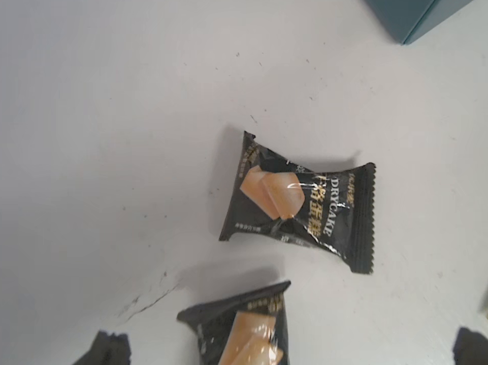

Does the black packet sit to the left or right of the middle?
right
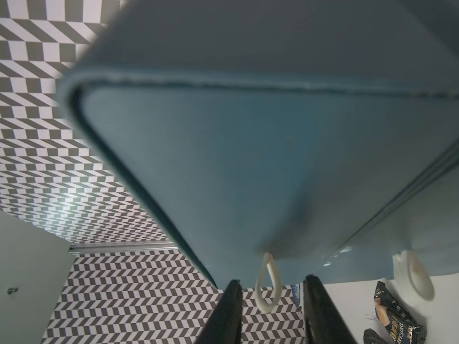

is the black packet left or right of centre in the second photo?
right
